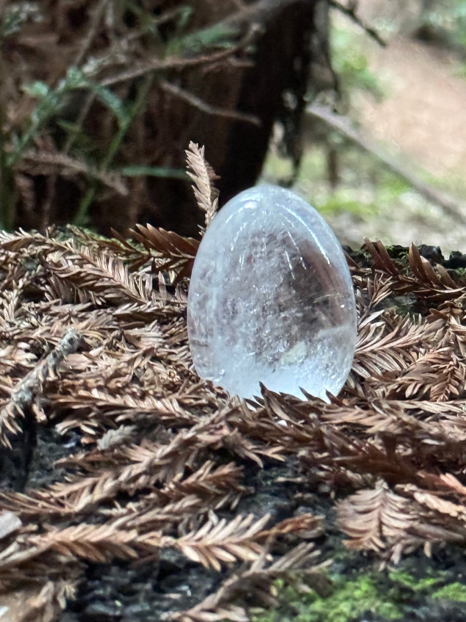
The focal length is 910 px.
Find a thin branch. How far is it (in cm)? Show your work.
Position in the image: (205, 106)
Opposite edges: (160, 85), (260, 124)
Size in the image = √((260 − 160)² + (124 − 85)²) = 107 px
True size ≈ 5.5 cm
Depth = focal length × true size ÷ size in the image = 910 × 5.5 ÷ 107 = 46.8 cm
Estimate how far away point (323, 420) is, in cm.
24.7
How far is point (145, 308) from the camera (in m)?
0.301
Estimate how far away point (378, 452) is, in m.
0.228
